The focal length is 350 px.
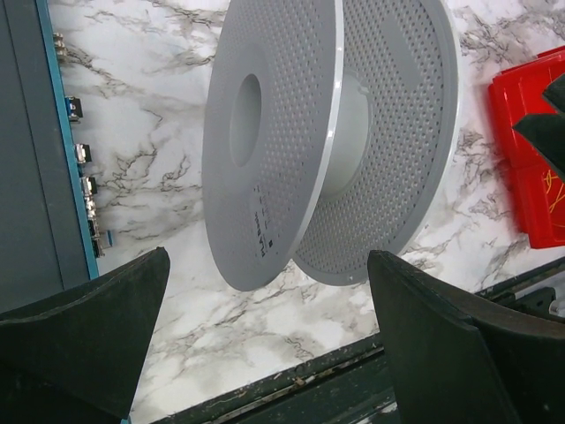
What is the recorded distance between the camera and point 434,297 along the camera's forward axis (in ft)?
0.30

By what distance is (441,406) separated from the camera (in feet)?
0.29

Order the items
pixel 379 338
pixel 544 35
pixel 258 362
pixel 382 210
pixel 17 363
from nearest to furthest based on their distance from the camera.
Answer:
pixel 17 363, pixel 382 210, pixel 258 362, pixel 379 338, pixel 544 35

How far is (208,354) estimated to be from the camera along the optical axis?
309mm

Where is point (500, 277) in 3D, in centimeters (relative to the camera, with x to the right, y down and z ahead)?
(30.9, 8.8, 49.1)

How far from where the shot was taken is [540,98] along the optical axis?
50.5 cm

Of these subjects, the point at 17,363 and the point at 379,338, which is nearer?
the point at 17,363

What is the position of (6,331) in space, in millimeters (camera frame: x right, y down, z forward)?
(-53, 22, 66)

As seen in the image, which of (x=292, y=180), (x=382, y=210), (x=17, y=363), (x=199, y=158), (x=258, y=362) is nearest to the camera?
(x=17, y=363)

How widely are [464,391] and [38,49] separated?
0.27 m

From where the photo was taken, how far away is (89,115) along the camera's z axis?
0.850 ft

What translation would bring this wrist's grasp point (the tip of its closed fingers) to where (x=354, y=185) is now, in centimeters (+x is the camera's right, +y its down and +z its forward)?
(4.7, -3.7, 5.4)

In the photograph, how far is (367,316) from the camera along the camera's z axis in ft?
1.27

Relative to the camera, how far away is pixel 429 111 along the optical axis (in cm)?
15.9

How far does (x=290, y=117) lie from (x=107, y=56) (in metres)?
0.20

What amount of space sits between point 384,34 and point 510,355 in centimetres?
17.6

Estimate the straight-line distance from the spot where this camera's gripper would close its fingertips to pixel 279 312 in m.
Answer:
0.20

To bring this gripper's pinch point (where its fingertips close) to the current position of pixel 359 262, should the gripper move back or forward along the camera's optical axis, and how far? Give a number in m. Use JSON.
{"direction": "forward", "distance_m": 0.048}

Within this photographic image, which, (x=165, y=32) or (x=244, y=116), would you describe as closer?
(x=244, y=116)

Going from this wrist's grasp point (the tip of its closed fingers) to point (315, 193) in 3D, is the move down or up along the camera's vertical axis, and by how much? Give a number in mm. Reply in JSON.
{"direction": "up", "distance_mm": 27}

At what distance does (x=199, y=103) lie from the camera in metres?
0.29

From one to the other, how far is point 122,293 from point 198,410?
0.25 metres

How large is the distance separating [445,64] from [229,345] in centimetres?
27.7

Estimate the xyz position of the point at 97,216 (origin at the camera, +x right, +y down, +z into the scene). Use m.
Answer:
(-0.144, 0.000, 0.264)

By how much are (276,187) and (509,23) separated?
515 mm

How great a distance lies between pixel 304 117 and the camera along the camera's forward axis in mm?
137
